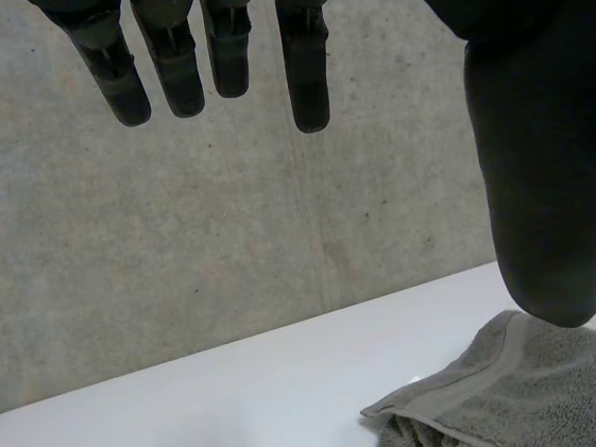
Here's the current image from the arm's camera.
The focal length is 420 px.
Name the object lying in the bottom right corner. It is a gray towel.
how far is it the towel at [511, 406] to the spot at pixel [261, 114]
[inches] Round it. 20
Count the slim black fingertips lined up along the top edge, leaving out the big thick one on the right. There are four slim black fingertips.
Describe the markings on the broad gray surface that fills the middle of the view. Mottled, with small dark specks
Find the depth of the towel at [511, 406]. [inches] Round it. 13
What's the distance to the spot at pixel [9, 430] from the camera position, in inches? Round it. 22
